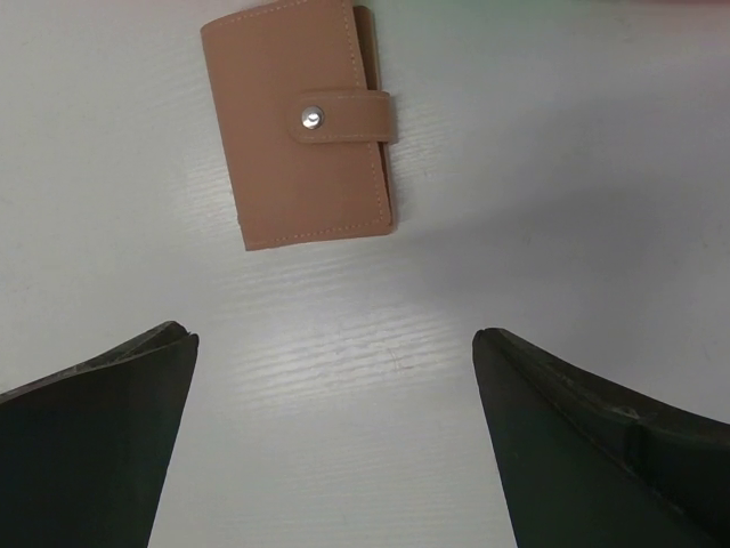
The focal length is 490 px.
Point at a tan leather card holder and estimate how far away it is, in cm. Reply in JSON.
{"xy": [305, 114], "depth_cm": 21.4}
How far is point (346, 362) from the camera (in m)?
0.26
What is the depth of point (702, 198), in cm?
21.0
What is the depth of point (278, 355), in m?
0.27
